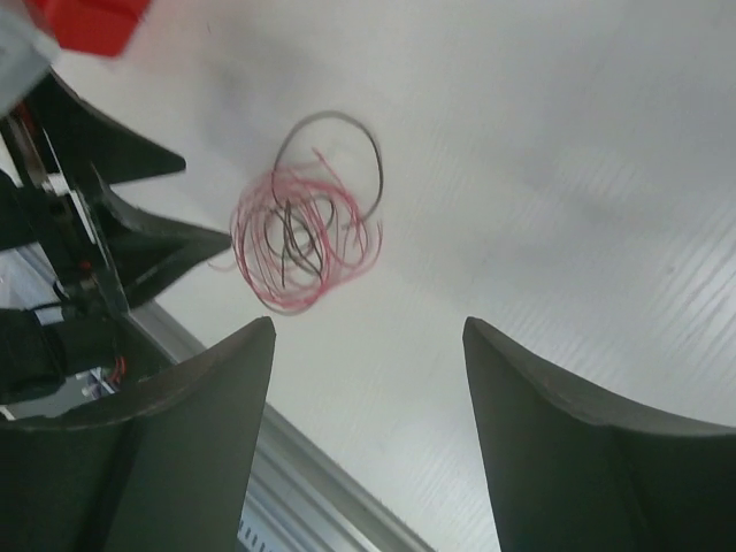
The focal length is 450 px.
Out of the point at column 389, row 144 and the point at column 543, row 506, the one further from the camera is the point at column 389, row 144.
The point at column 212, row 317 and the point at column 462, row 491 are 273 millimeters apart.
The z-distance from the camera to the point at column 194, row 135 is 409 millimeters.
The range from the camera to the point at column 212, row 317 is 433 millimeters.
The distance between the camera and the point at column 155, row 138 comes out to 435 millimeters.
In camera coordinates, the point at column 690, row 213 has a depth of 240 millimeters.
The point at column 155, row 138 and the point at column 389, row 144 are 256 millimeters apart.
